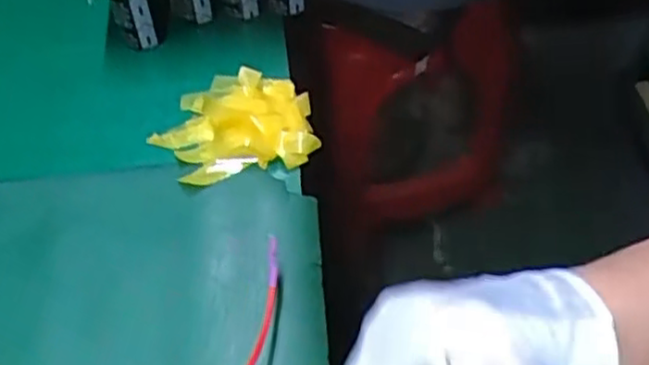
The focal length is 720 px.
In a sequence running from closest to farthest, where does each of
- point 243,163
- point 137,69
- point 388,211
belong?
1. point 243,163
2. point 137,69
3. point 388,211

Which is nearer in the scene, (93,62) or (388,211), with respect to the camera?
(93,62)

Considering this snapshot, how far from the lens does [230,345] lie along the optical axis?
38.0 cm

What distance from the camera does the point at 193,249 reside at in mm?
418

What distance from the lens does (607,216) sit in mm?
1274

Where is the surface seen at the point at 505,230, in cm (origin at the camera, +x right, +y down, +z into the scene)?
(32.2, 8.5, 128.3)

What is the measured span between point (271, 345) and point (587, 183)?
1.010 meters

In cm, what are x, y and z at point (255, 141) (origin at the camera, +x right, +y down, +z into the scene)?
(-4.4, -2.6, 45.7)

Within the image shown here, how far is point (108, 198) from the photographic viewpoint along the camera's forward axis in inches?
17.71

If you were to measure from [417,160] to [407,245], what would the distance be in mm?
289

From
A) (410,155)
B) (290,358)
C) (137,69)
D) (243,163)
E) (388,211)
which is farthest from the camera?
(410,155)

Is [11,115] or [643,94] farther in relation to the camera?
[643,94]

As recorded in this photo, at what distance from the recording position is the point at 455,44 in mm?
1068

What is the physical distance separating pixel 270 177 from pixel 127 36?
0.164 m

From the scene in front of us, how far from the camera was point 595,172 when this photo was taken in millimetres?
1245

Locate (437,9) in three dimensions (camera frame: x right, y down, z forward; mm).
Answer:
(146, -223, 931)

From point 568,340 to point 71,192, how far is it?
1.017ft

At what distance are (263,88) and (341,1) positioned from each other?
0.444m

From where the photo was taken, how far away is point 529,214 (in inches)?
50.32

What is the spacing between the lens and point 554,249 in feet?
4.291

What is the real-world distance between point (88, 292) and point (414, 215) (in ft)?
2.822

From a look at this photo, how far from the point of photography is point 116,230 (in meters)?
0.431
